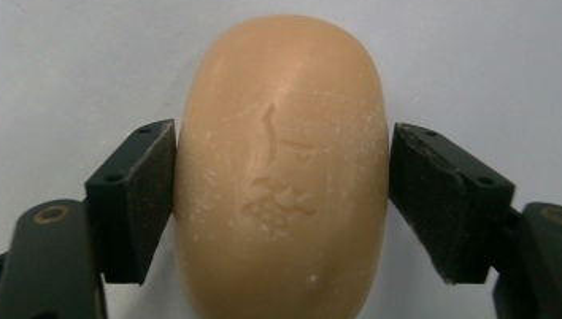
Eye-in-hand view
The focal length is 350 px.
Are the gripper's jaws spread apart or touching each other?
They are spread apart, one on each side of the tan object.
Find the distance between the spot at pixel <500, 167> and the camera. In cm, please.
11.9 cm from the camera.
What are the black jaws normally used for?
They are used for gripping and holding objects.
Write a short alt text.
A smooth, rounded tan object with engraved marks sits between two black gripper jaws over a plain grey surface.
